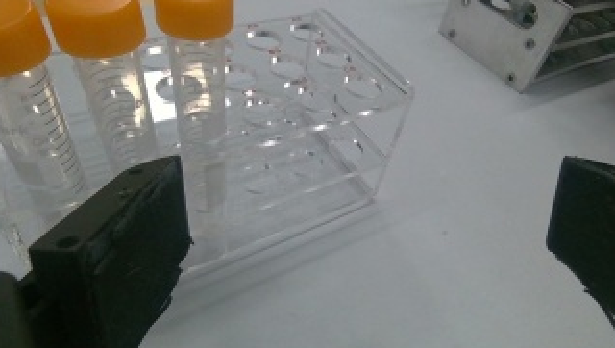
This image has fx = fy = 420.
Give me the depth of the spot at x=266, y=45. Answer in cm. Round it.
19 centimeters
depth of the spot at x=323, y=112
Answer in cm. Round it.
17 centimeters
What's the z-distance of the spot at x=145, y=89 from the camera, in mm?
120 millimeters
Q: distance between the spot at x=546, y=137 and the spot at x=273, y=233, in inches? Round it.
8 inches
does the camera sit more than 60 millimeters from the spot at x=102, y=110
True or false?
true
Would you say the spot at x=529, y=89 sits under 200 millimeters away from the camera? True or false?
false
